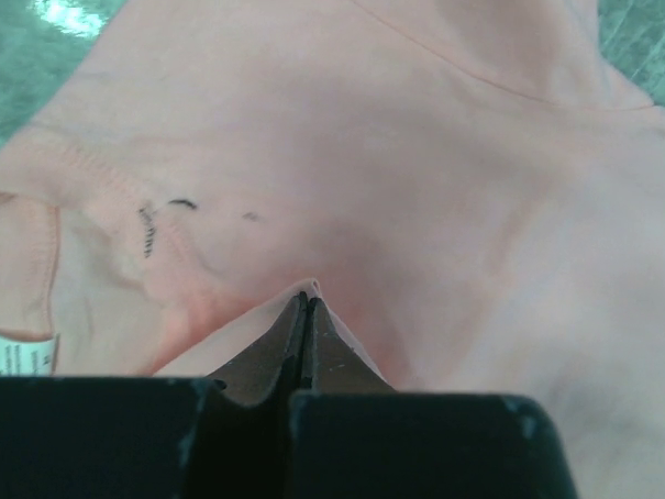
the spot at pixel (325, 14) distance to camera: 183mm.
the spot at pixel (325, 14) distance from the spot at pixel (329, 210): 85mm.
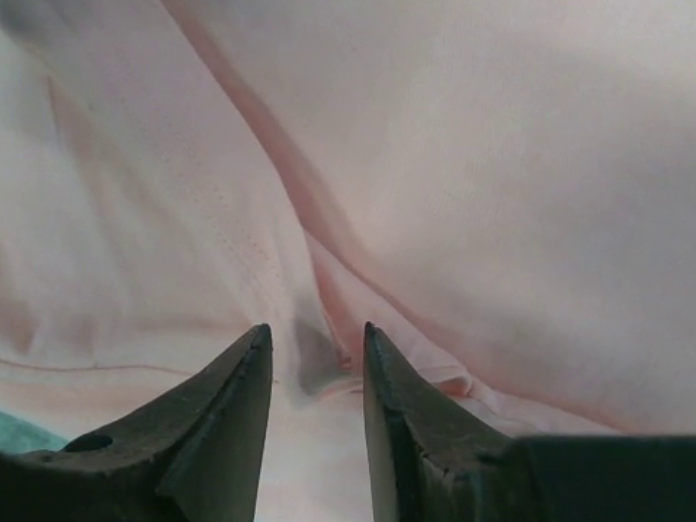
the spot at pixel (310, 371) distance to camera: 170mm.
the spot at pixel (310, 371) distance from the spot at pixel (568, 103): 102mm.
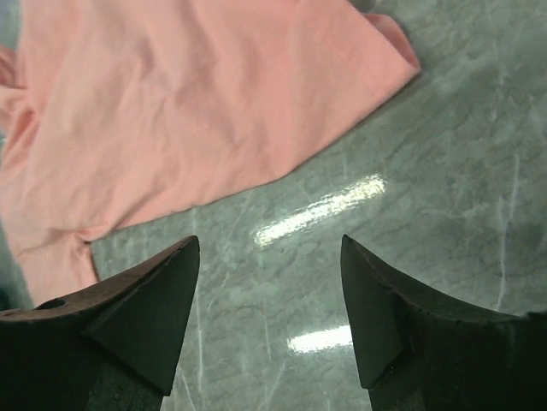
the spot at pixel (305, 185) distance to camera: 234mm.
the spot at pixel (273, 391) distance from the spot at pixel (375, 50): 247mm.
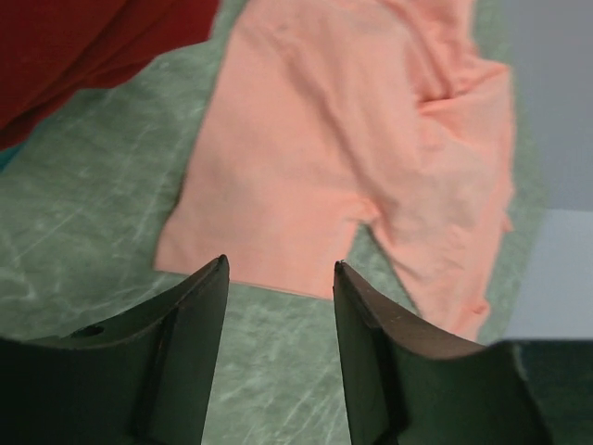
the spot at pixel (183, 283) distance to camera: 113mm.
the spot at pixel (484, 197) distance from the spot at pixel (187, 31): 557mm.
